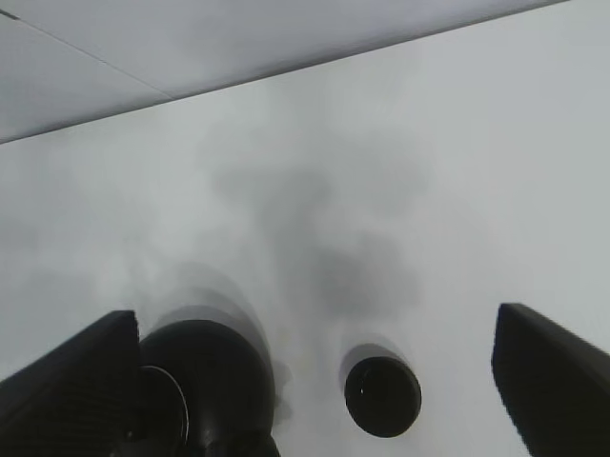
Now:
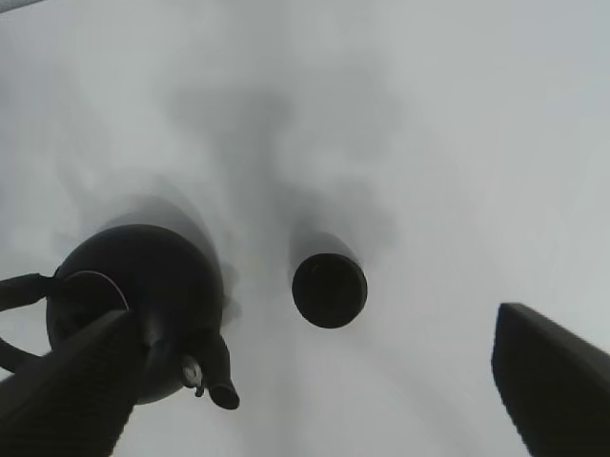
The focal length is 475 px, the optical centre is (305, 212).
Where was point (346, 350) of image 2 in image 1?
out of view
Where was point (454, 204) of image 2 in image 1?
hidden
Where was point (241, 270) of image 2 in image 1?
[292, 368]
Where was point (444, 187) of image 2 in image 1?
[499, 292]
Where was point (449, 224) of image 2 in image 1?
hidden
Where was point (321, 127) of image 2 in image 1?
[373, 228]
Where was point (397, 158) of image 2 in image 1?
[450, 261]
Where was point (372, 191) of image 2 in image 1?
[424, 293]
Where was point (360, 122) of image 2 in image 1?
[412, 225]
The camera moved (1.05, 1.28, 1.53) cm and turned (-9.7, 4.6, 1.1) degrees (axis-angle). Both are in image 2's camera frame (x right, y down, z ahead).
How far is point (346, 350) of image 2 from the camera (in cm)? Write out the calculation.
Match in image 1: out of view, so can't triangulate
Estimated depth ≈ 34.1 cm
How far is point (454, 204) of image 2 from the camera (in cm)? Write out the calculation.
Match in image 1: hidden, so can't triangulate
Estimated depth ≈ 31.6 cm
